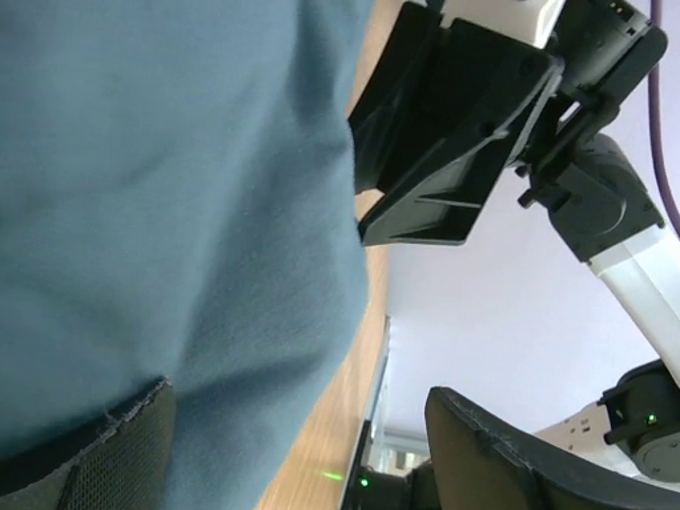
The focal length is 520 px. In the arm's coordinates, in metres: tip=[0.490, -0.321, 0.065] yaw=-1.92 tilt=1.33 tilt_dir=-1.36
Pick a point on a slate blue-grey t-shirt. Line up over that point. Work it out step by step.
Slate blue-grey t-shirt: pixel (121, 180)
Going straight down, the gripper lands at: (239, 378)
Gap right in the picture ≈ -0.030 m
Gap up in the picture ≈ 0.058 m
Picture right, in the arm's axes = (cos(yaw), sin(yaw)) = (cos(-1.92), sin(-1.92)) = (-0.342, -0.940)
Picture up, in the arm's axes = (-sin(yaw), cos(yaw)) = (0.940, -0.342)
Move = gap right * picture right + gap up * picture up = -0.030 * (-0.342, -0.940) + 0.058 * (0.940, -0.342) = (0.065, 0.008) m
New position = tip + move = (0.490, -0.321) + (0.065, 0.008) = (0.555, -0.313) m
Length of the move = sqrt(0.065^2 + 0.008^2) = 0.065 m
Lined up before moving (within 0.02 m)? 0.065 >= 0.02, so no
